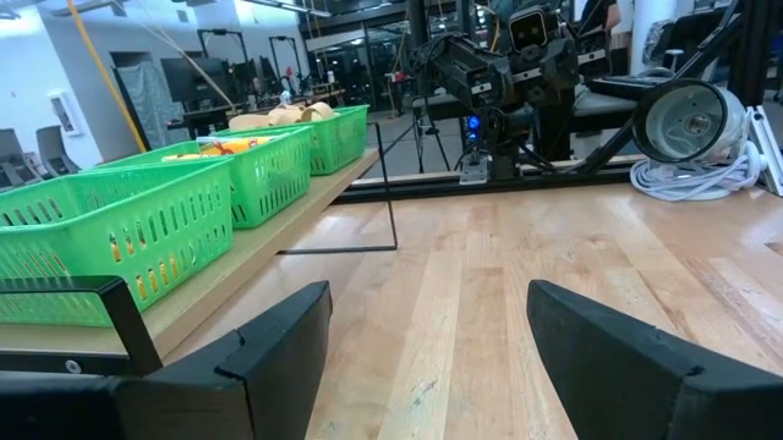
Where does the basket at (131, 224) sit laterally compared with the fingertips? (in inches) Return JSON. Count right as positive. -> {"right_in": -5.0}
